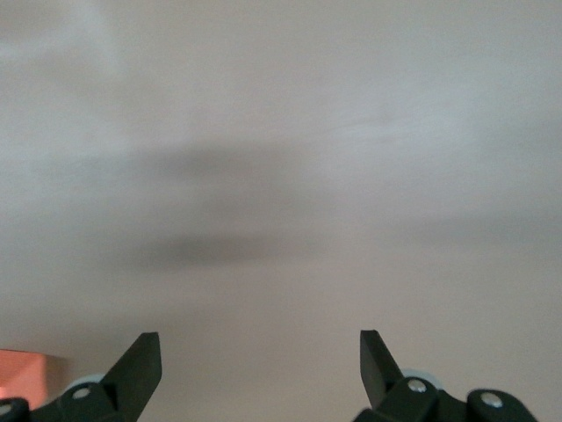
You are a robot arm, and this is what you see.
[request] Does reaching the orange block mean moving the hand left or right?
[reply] That's left.
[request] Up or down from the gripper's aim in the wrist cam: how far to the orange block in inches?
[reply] Around 5.8 in down, I think.
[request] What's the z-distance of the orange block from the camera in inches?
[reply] 15.5 in, roughly.
